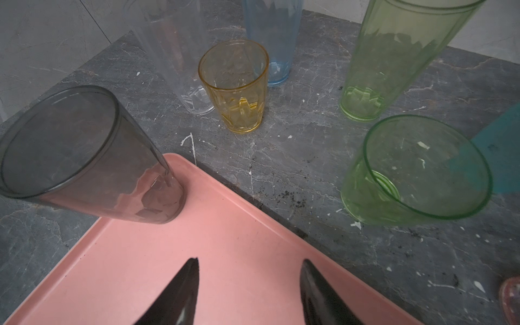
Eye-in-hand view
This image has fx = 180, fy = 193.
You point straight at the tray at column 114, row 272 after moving 153 mm left and 114 mm down.
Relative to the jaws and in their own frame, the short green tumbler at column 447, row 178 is 171 mm right, 6 mm up and 69 mm forward.
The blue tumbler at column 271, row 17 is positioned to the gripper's right.
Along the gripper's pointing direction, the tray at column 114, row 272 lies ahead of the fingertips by 74 mm.
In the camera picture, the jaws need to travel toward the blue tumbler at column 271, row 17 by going up.
